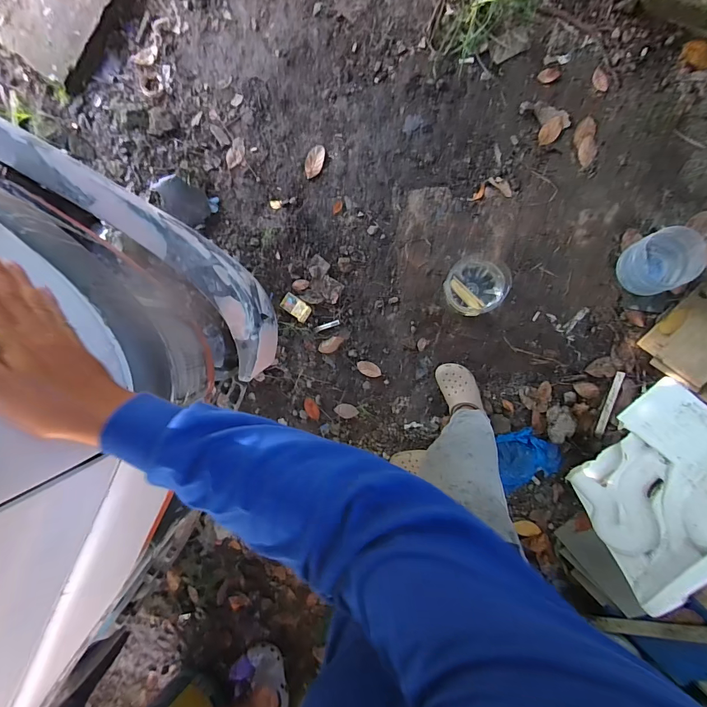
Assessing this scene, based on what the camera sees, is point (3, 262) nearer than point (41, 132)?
Yes

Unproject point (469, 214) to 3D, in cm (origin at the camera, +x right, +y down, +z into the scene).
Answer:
(38.6, -45.6, 125.9)

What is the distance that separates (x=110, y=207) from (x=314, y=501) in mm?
743

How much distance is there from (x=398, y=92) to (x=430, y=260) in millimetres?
543

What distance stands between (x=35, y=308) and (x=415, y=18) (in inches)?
56.51

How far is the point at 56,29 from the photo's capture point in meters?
1.391

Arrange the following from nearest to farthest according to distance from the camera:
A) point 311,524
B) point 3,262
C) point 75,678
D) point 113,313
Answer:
point 311,524 → point 3,262 → point 113,313 → point 75,678

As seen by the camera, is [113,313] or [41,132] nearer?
[113,313]

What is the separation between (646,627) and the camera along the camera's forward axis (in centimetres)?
108.7

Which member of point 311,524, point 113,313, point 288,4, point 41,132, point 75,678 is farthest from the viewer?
point 41,132

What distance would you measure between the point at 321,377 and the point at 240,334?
0.621 meters

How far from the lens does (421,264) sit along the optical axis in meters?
1.279

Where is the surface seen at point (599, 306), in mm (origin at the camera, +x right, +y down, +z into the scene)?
(777, -144, 1181)

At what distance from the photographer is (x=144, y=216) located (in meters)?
0.753

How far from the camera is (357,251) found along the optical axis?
1318mm

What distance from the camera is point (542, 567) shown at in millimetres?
1272

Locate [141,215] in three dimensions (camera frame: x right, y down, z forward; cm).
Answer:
(-40.9, -26.3, 75.3)

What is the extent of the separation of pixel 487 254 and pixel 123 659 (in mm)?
2275

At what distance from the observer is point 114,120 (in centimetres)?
140.9

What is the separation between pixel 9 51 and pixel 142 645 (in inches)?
94.69

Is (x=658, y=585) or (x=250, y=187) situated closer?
(x=658, y=585)

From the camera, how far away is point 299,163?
1.337m

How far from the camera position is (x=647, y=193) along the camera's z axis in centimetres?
117.2
